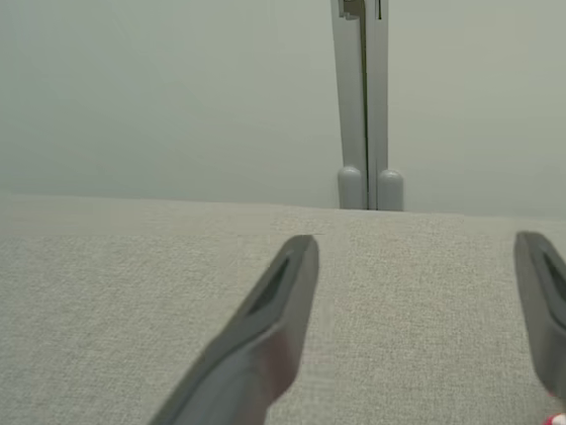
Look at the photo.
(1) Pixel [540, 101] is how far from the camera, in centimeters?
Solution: The depth is 64 centimeters.
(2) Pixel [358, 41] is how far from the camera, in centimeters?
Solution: The depth is 68 centimeters.
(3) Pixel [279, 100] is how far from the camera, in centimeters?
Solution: The depth is 77 centimeters.
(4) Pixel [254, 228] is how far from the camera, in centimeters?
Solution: The depth is 45 centimeters.
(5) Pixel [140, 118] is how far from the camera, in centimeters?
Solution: The depth is 85 centimeters.
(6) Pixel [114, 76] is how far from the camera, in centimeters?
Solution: The depth is 82 centimeters.
